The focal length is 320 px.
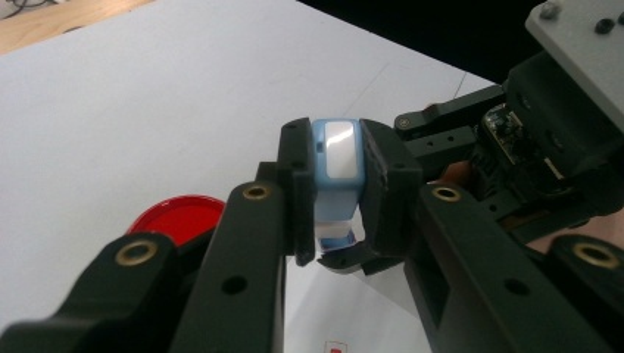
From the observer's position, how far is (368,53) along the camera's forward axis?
16.41 inches

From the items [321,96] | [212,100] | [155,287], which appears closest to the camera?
[155,287]

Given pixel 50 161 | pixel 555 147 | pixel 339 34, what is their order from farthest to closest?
pixel 339 34 → pixel 50 161 → pixel 555 147

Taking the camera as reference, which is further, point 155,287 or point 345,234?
point 345,234

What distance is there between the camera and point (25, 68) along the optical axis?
0.953 feet

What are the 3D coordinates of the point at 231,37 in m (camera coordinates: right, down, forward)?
(-0.097, -0.168, 0.383)

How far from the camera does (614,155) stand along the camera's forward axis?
0.112 metres

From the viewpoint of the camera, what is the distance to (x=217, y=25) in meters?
0.394

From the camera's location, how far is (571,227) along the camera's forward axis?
0.143m

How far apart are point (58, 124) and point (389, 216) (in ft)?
0.951

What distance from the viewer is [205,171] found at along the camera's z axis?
0.254 meters

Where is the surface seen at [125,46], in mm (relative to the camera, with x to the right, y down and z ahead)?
(-198, -139, 337)

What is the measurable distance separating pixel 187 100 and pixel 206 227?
14.8 centimetres

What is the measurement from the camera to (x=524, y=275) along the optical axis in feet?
0.178

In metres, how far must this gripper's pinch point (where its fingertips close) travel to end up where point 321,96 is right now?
0.248

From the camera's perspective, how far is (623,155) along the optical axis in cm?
11.2

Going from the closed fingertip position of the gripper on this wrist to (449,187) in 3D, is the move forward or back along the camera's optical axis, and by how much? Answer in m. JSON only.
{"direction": "back", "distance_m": 0.026}

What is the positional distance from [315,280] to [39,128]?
24.8 cm

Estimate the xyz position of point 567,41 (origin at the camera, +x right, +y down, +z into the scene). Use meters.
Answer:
(0.078, -0.041, 0.097)

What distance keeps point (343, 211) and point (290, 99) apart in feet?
0.787

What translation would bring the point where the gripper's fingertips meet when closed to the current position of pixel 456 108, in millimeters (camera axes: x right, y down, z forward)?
(67, -30, 51)

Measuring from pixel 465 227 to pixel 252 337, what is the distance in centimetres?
4.8

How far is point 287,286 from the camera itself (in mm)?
208

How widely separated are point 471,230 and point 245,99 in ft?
0.935

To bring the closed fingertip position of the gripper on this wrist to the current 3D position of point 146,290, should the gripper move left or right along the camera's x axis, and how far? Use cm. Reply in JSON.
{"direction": "left", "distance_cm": 3.2}

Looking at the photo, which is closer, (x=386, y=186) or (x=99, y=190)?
(x=386, y=186)

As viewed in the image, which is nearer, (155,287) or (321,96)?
(155,287)
